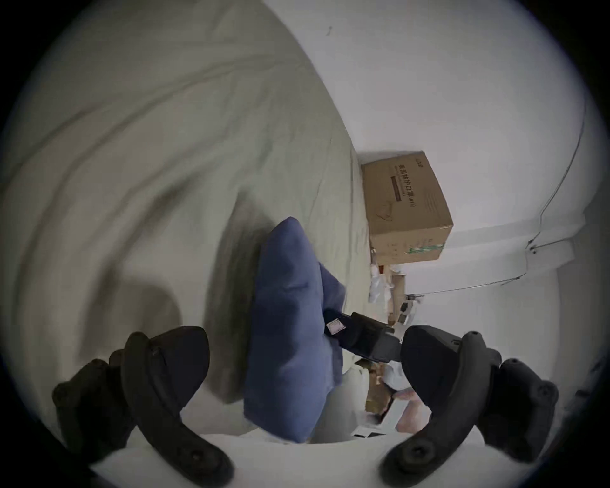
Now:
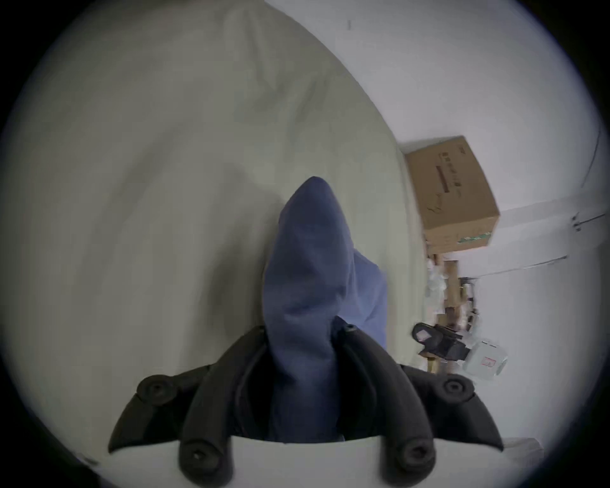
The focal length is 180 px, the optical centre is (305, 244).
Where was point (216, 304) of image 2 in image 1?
moved
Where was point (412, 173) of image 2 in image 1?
[365, 182]
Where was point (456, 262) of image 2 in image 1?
[403, 277]
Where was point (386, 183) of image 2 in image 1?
[327, 163]
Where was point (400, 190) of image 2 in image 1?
[345, 181]
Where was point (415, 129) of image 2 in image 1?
[374, 139]
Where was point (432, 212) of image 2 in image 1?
[381, 219]
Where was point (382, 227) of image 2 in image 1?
[311, 192]
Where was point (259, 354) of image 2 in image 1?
on the gripper
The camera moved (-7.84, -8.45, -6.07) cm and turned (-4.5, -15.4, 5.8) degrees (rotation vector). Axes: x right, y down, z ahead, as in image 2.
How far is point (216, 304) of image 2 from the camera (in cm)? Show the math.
Same point in image 1: it moved, so can't triangulate
Estimated depth ~ 10.5 cm
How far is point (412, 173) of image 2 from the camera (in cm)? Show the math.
Same point in image 1: (365, 182)
Lens distortion: too large to triangulate
Estimated depth ~ 100.7 cm
